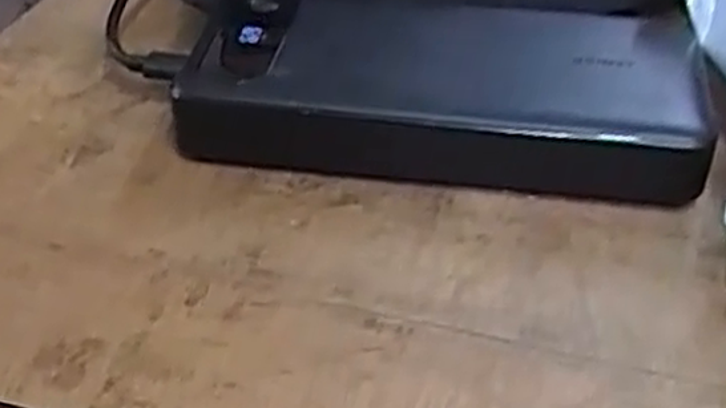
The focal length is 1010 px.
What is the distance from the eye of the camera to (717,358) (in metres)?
0.24

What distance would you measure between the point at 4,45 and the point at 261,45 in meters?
0.10

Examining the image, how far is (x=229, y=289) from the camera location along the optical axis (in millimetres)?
257

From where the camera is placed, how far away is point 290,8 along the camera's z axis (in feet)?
1.08

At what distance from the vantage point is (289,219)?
280 mm

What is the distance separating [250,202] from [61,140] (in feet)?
0.23

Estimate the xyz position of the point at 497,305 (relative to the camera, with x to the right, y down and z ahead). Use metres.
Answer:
(0.034, 0.026, 0.254)

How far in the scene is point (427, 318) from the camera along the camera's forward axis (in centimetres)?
25.0

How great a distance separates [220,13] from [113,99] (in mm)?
46

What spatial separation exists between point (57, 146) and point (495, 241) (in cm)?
13.6

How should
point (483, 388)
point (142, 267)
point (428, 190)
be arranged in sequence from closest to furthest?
1. point (483, 388)
2. point (142, 267)
3. point (428, 190)

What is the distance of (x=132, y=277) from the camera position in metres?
0.26

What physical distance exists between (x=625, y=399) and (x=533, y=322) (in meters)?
0.03

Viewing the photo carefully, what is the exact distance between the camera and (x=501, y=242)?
27.5 centimetres

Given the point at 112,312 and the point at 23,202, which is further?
the point at 23,202

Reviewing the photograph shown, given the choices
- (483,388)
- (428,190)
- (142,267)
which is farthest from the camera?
(428,190)

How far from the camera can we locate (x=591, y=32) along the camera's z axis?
0.31m

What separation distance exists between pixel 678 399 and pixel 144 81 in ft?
0.63

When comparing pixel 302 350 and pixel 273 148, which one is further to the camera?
pixel 273 148

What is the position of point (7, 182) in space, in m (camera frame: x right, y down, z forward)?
(-0.103, -0.006, 0.293)

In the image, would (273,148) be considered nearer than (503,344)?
No

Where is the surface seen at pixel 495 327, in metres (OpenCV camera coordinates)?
(0.033, 0.031, 0.248)

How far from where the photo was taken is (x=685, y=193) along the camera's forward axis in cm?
28.3
